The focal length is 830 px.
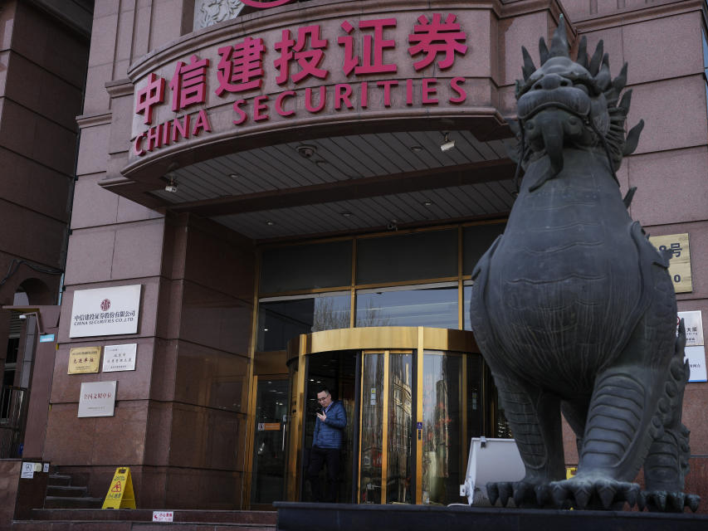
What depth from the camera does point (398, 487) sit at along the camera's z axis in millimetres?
11149

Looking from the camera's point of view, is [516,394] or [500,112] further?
[500,112]

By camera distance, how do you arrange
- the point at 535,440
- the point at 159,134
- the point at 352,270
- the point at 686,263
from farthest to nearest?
the point at 352,270 > the point at 159,134 > the point at 686,263 > the point at 535,440

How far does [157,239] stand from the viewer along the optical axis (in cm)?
1289

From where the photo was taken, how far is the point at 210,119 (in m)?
10.5

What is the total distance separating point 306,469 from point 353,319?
9.26 feet

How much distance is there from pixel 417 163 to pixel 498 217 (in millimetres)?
2613

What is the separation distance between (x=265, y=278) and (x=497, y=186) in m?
4.80

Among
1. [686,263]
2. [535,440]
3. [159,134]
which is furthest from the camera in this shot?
[159,134]

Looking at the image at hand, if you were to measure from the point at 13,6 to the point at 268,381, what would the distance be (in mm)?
8867

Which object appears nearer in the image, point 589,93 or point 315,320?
point 589,93

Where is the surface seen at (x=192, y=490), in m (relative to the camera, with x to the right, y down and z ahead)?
(-2.44, 3.42, 12.60)

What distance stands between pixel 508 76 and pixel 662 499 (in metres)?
7.16

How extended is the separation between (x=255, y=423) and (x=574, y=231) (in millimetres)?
11333

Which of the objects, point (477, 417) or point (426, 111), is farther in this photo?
point (477, 417)

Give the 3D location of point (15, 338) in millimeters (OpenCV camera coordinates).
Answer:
(-8572, 1839, 21087)

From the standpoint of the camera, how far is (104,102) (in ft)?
45.4

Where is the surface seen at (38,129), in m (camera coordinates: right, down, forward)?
(-6.16, -2.67, 16.27)

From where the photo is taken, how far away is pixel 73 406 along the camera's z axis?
12810mm

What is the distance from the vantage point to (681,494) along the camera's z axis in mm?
3293

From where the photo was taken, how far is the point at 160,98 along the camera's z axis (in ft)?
36.3

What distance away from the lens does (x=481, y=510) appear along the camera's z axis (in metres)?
2.99

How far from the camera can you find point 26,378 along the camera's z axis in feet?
57.3
